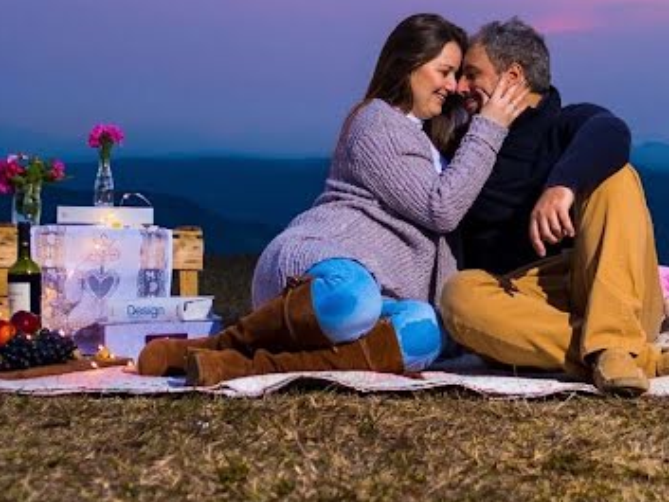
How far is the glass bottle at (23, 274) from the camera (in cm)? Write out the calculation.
Endpoints: (24, 220), (24, 310)
Physical size ≈ 33.9 cm
Size in the image = 310 - 220 = 90 px
Focal length ≈ 1570 px
Distance from the camera = focal length × physical size / size in the image = 1570 × 33.9 / 90 = 591.4 cm
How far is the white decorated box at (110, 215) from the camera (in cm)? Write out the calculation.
Endpoints: (56, 216), (154, 218)
Physical size ≈ 37.9 cm
Size in the image = √((154 - 56)² + (218 - 216)²) = 98 px
Distance from the camera = focal length × physical size / size in the image = 1570 × 37.9 / 98 = 607.2 cm
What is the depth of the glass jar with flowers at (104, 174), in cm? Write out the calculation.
Endpoints: (107, 123), (96, 206)
Physical size ≈ 33.2 cm
Size in the image = √((107 - 96)² + (206 - 123)²) = 84 px
Distance from the camera = focal length × physical size / size in the image = 1570 × 33.2 / 84 = 620.5 cm
